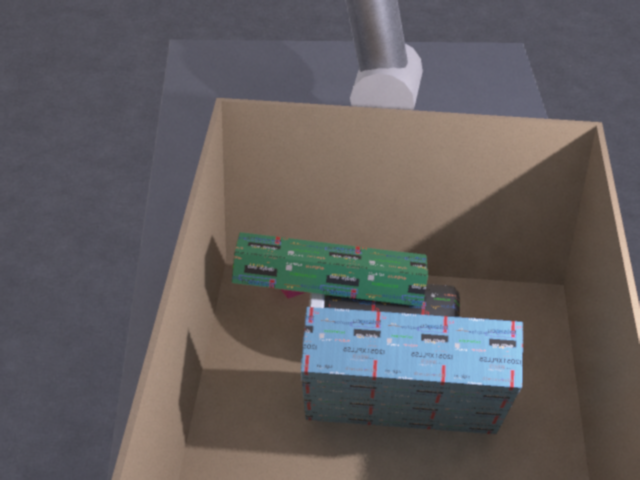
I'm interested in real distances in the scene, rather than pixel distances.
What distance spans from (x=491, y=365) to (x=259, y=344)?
0.320 metres

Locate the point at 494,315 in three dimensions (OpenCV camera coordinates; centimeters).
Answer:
(19.3, 8.3, 130.0)

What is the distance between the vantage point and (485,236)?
1309 mm

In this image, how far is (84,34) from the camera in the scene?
132.53 inches

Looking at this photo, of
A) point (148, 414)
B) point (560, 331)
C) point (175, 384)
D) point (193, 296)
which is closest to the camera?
point (148, 414)

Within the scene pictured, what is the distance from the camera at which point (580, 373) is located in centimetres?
120.3

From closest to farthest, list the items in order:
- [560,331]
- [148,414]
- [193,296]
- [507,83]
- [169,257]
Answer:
[148,414] → [193,296] → [560,331] → [169,257] → [507,83]

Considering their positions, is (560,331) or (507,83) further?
(507,83)

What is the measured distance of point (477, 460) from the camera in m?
1.136

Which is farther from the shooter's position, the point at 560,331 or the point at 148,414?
the point at 560,331

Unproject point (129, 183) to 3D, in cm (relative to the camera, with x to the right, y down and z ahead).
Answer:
(-45.5, -13.5, 280.8)

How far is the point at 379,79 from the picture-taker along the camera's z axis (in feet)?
4.495

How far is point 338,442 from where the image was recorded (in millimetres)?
1149

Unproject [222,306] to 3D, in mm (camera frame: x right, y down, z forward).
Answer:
(-108, 73, 1299)

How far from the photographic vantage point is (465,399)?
1.055 metres

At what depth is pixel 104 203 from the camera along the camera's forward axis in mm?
2744

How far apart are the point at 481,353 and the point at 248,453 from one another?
26.2 centimetres

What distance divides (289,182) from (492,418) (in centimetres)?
35.0

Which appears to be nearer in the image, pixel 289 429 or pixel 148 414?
pixel 148 414

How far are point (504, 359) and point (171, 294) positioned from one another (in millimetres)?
292

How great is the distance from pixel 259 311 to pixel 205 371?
0.108 m

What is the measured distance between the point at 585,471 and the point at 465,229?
30.7cm

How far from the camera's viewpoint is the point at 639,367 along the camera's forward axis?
949mm
